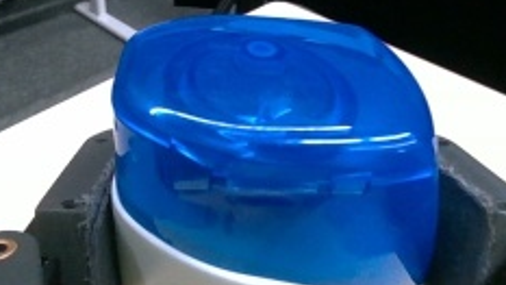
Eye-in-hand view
How wide is the blue cap, so I know how far to open the claw?
4.9 cm

Please report the distance between the lens and the blue cap.
6.5 cm

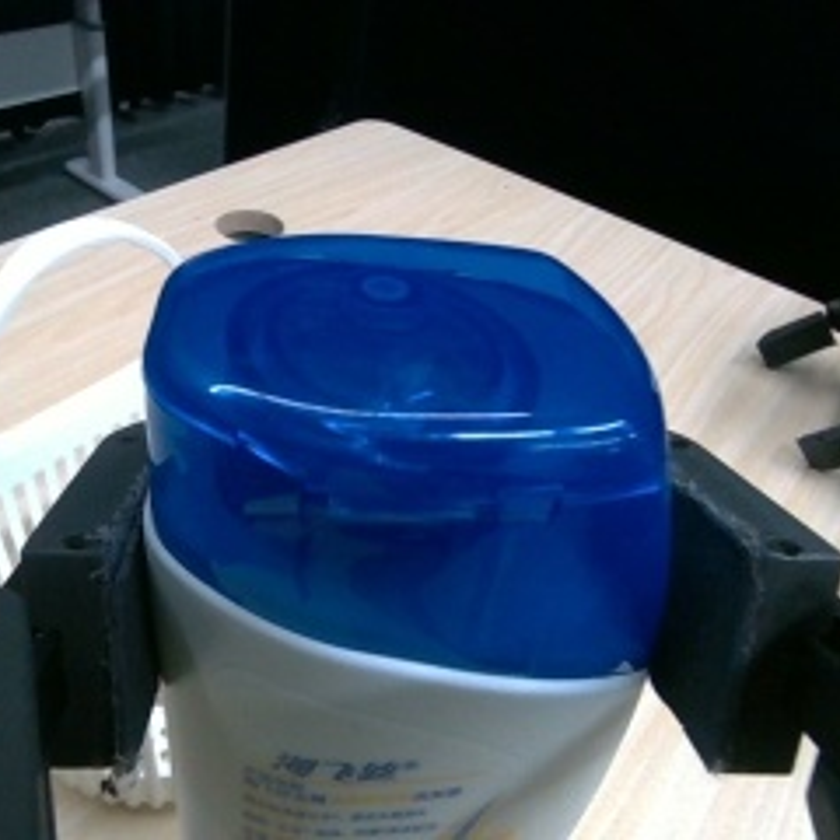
Please report the distance between the lens and the blue cap.
6.6 cm

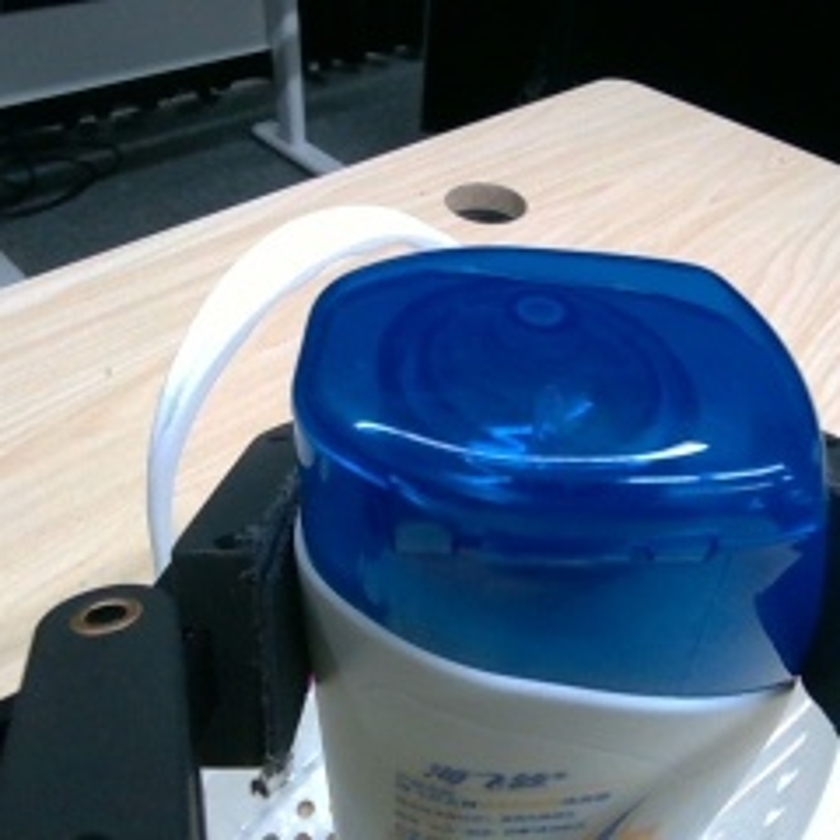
Please report the distance between the lens and the blue cap.
6.8 cm

